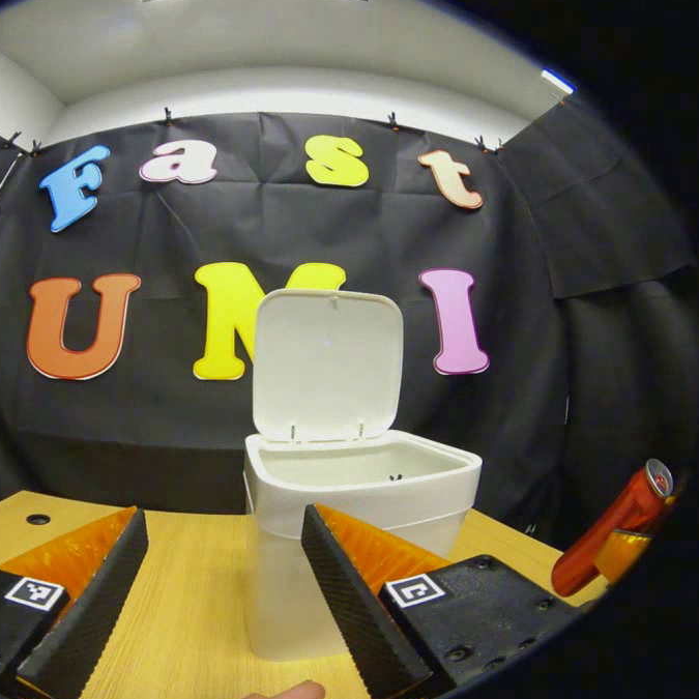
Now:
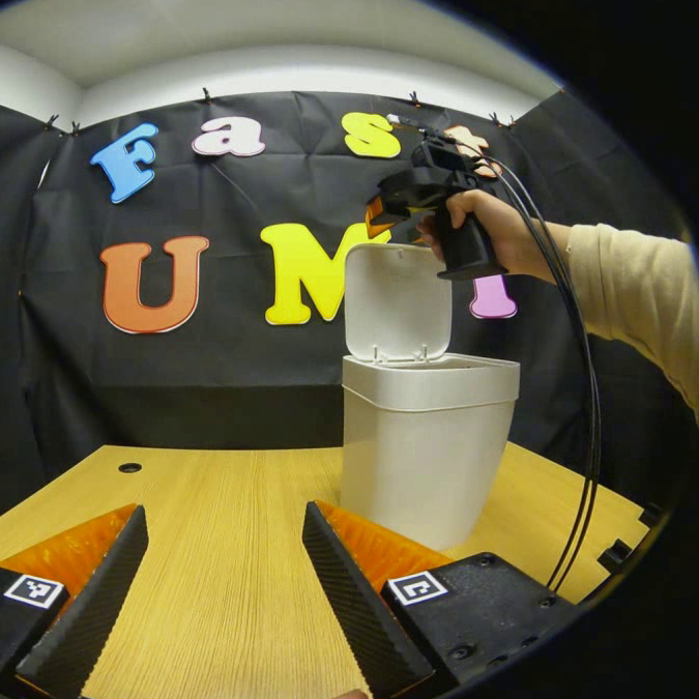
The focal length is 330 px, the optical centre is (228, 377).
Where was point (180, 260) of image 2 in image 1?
[108, 300]
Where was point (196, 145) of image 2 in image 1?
[143, 171]
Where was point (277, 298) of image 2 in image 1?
[207, 349]
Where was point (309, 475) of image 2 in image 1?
[221, 549]
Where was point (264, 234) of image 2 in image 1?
[199, 274]
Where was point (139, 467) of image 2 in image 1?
[47, 519]
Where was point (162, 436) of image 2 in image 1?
[78, 489]
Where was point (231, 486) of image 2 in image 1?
hidden
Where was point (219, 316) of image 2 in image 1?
[142, 365]
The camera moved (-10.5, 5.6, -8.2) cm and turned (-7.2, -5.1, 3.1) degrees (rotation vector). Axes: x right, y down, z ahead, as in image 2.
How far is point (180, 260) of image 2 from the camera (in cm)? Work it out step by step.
In image 1: (108, 300)
Lens distortion: too large to triangulate
Estimated depth: about 77.5 cm
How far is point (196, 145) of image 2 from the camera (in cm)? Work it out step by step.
In image 1: (143, 171)
Lens distortion: too large to triangulate
Estimated depth: about 74.2 cm
